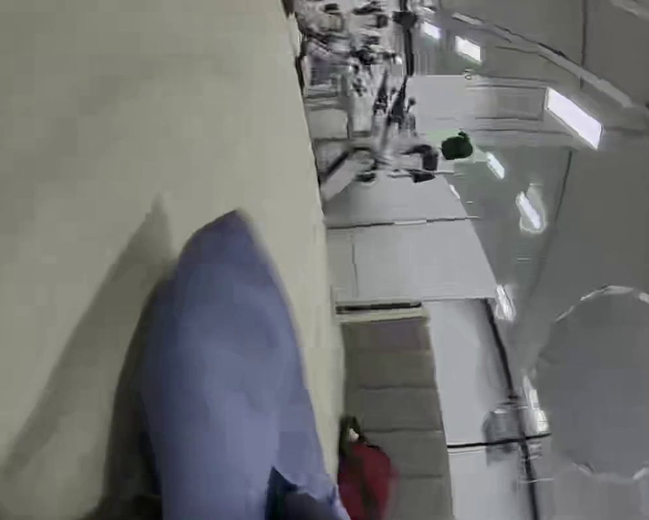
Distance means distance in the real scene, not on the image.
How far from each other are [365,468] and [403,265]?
8.228 feet

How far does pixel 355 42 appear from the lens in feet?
11.01

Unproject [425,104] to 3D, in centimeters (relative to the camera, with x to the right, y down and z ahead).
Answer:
(169.7, -245.4, 563.6)

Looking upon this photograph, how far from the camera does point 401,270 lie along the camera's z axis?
322.4 cm

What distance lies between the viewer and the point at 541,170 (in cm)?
693.8

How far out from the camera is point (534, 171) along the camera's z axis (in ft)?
23.48

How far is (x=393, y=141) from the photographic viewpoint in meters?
2.42

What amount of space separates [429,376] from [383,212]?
2768 mm

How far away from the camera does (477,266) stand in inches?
124.91

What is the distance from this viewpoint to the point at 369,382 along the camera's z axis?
4.012 ft

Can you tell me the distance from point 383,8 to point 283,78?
327.7 cm

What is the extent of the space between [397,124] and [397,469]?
2.02m

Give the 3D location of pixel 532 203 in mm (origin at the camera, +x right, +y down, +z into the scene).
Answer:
(4587, -1302, 7512)

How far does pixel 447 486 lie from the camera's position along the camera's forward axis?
93.3cm

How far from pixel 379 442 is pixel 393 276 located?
221.4 centimetres

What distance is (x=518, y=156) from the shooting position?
23.992 ft

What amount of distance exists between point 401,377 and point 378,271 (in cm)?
204.4

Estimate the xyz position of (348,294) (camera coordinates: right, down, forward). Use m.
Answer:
(0.198, 0.281, 3.087)
